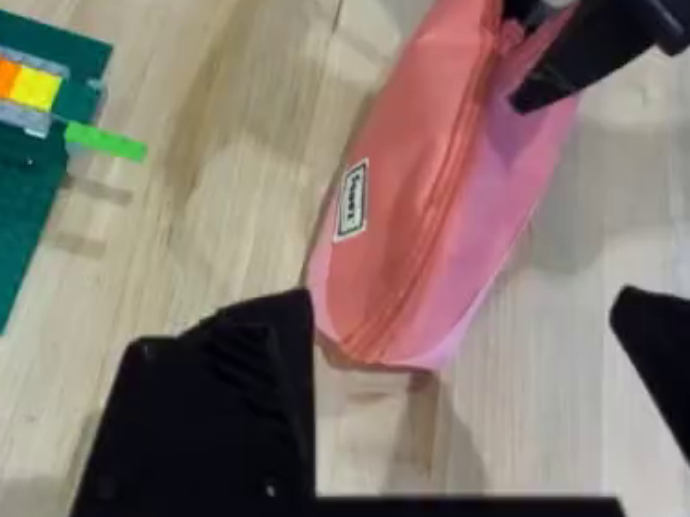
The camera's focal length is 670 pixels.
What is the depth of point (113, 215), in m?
0.319
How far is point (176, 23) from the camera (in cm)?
36.8
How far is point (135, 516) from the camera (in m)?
0.100
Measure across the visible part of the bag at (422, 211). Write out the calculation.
Real size ≈ 16.9 cm
Edges: (341, 357), (523, 32)
Size in pixels = √((523 − 341)² + (357 − 32)²) = 372 px
